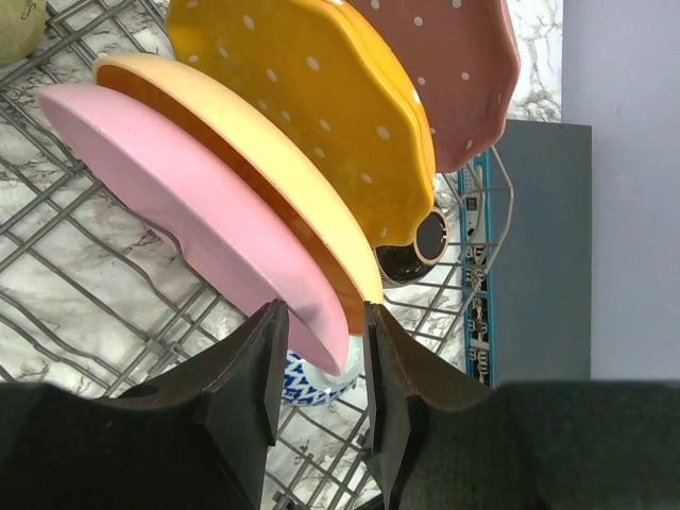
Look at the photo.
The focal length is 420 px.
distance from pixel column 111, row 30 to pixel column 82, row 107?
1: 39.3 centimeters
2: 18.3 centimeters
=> 2
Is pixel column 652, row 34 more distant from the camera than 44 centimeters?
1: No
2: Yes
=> 2
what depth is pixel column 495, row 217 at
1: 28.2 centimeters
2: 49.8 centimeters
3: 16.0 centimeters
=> 2
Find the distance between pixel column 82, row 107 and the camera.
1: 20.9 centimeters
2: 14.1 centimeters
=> 2
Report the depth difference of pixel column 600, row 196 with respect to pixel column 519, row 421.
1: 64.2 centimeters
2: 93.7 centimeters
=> 1
